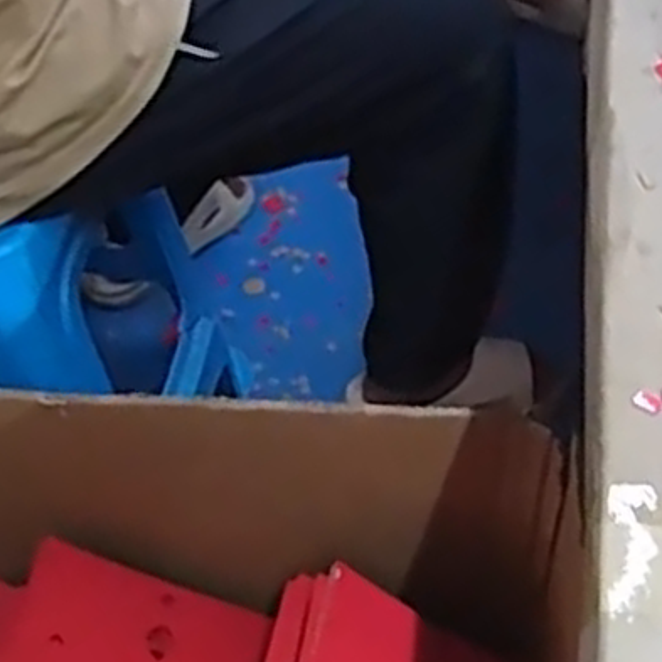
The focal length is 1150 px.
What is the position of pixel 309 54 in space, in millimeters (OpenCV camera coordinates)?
(-14, -207, 917)

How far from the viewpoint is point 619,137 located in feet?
1.80

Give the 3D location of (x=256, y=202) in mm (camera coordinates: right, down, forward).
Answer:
(-97, -170, 1630)

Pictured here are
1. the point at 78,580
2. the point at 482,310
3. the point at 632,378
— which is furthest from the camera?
the point at 482,310

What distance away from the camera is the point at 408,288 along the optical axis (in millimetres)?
1226

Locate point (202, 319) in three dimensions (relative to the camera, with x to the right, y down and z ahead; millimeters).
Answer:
(-136, -10, 1282)

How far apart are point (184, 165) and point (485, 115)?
0.898ft

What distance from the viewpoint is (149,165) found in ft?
3.00

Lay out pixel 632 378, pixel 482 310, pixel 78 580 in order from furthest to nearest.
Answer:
pixel 482 310 → pixel 78 580 → pixel 632 378

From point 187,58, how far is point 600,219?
453 millimetres

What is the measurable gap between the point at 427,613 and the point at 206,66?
0.45 meters

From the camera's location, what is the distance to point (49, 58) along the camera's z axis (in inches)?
32.48

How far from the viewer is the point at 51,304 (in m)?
0.95

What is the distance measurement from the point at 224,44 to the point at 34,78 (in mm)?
147

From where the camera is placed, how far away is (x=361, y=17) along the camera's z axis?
92.0 centimetres

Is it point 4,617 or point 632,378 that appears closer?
point 632,378

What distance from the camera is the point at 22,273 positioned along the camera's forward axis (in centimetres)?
93.0

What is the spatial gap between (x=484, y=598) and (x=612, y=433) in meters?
0.45

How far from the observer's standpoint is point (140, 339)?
151.9cm

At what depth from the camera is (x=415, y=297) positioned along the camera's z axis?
4.056 ft

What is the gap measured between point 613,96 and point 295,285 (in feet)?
3.32
